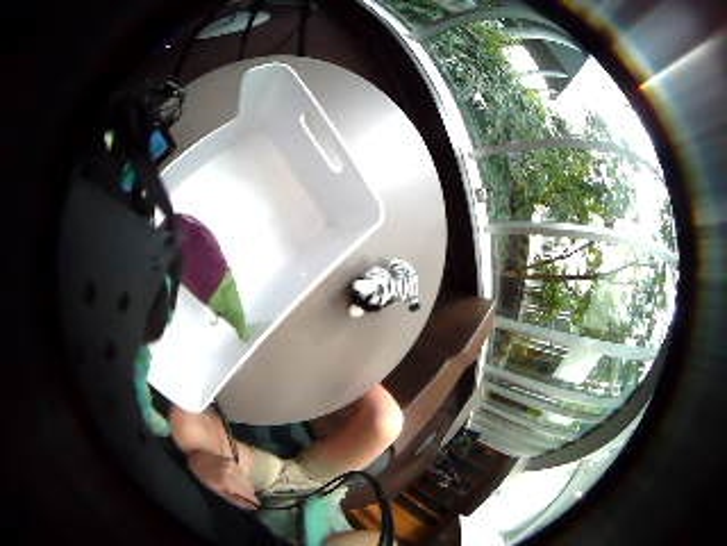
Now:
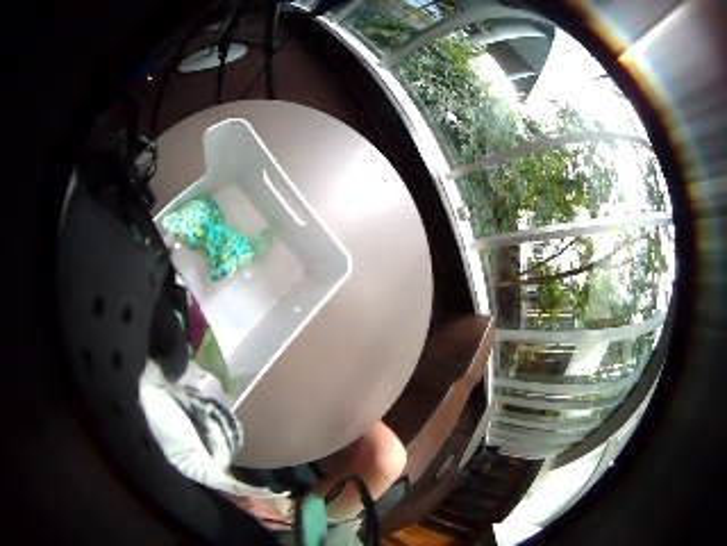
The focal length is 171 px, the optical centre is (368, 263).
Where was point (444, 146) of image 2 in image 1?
[469, 125]
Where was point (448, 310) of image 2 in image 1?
[452, 289]
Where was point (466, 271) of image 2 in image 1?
[476, 253]
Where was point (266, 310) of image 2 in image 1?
[287, 259]
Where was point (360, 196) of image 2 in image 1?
[386, 158]
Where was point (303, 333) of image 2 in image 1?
[319, 286]
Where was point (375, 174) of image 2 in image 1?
[403, 139]
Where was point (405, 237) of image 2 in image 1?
[425, 206]
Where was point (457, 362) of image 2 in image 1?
[455, 340]
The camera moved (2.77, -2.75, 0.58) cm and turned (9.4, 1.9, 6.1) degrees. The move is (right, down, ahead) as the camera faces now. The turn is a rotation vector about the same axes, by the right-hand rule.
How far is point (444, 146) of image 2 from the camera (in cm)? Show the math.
Match in image 1: (469, 125)
Lens distortion: too large to triangulate
Depth ≈ 129.3 cm
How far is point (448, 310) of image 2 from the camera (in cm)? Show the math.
Match in image 1: (452, 289)
Lens distortion: small
With the camera's turn undone = (452, 289) rotated by (-9.4, -1.9, -6.1) degrees = (452, 309)
Disparity in x = 452 - 448 = 4 px, too small to triangulate
Depth ≈ 145.3 cm
